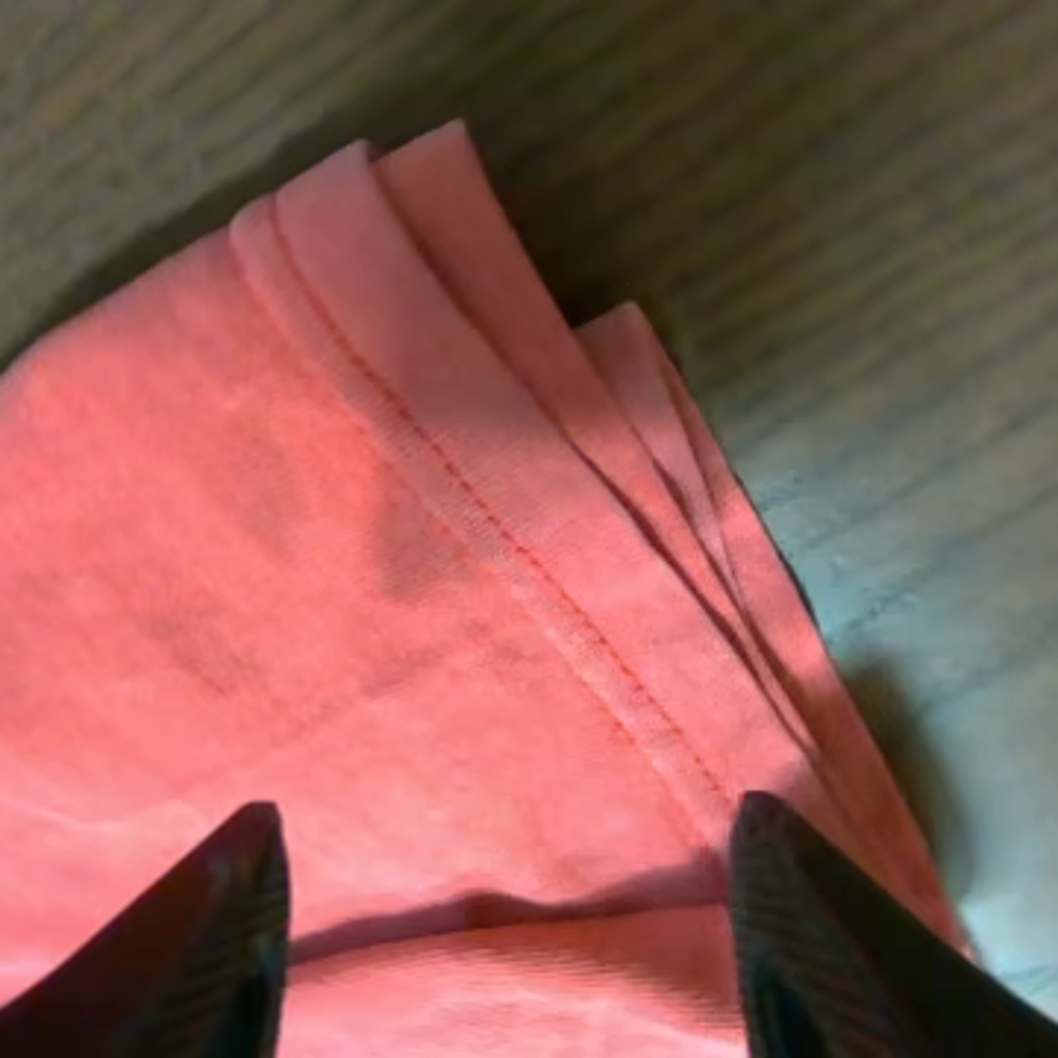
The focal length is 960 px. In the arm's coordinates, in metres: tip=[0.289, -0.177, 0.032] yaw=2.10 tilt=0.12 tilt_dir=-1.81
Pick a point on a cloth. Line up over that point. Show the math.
Cloth: at (318, 556)
Spot straight below the gripper: (525, 706)
Gap right in the picture ≈ -0.026 m
Gap up in the picture ≈ 0.021 m
Picture right, in the arm's axes = (cos(yaw), sin(yaw)) = (cos(2.10), sin(2.10)) = (-0.505, 0.863)
Picture up, in the arm's axes = (-sin(yaw), cos(yaw)) = (-0.863, -0.505)
Move = gap right × picture right + gap up × picture up = -0.026 × (-0.505, 0.863) + 0.021 × (-0.863, -0.505) = (-0.005, -0.033) m
New position = tip + move = (0.289, -0.177) + (-0.005, -0.033) = (0.284, -0.210) m
Distance to move = √((-0.005)² + (-0.033)²) = 0.033 m
Lined up already (within 0.02 m)? 0.033 ≥ 0.02, so no
